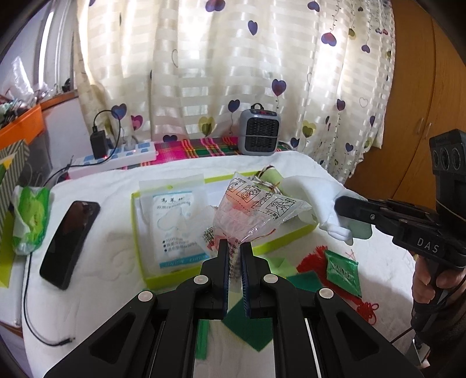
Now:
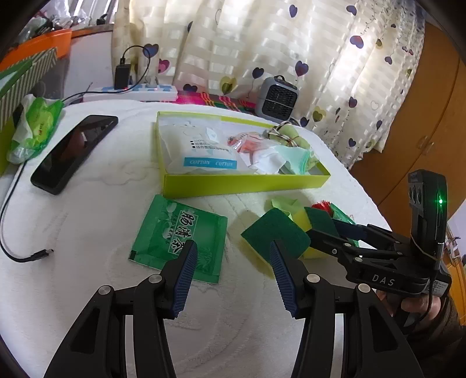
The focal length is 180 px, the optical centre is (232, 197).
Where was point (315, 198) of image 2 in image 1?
[306, 247]
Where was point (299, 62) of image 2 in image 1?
[275, 80]
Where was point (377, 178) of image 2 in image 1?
[382, 175]
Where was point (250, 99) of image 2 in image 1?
[233, 134]
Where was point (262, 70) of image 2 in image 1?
[238, 101]
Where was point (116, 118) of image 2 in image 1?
[97, 203]
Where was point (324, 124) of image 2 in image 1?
[317, 136]
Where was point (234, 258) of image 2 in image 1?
[219, 337]
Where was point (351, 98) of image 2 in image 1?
[338, 100]
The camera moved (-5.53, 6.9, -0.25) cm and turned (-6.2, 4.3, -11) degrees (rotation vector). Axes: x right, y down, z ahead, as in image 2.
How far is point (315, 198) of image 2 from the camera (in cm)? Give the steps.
Match in image 1: (306, 247)
Lens distortion: too large to triangulate
Estimated depth ≈ 28.4 cm
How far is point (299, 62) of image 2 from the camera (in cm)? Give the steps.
Match in image 1: (275, 80)
Lens distortion: too large to triangulate
Estimated depth ≈ 48.1 cm
